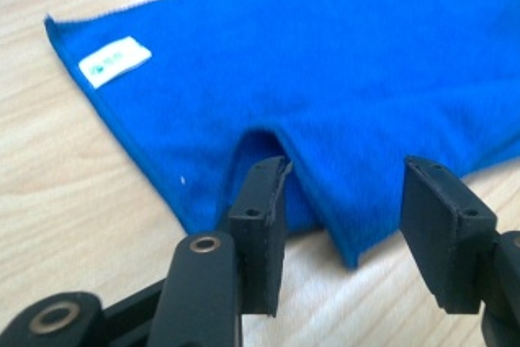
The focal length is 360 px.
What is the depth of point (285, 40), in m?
0.21
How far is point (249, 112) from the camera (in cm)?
18.2
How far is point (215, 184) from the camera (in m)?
0.16
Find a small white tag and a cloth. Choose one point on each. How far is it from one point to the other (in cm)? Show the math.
Small white tag: pixel (123, 54), depth ≈ 20.0 cm
Cloth: pixel (342, 69), depth ≈ 20.4 cm
Offset in the image plane ≈ 12.5 cm
Depth offset = 20.4 - 20.0 = 0.4 cm
Straight-line distance = sqrt(offset in the image plane^2 + depth offset^2) = sqrt(12.5^2 + 0.4^2) = 12.5 cm
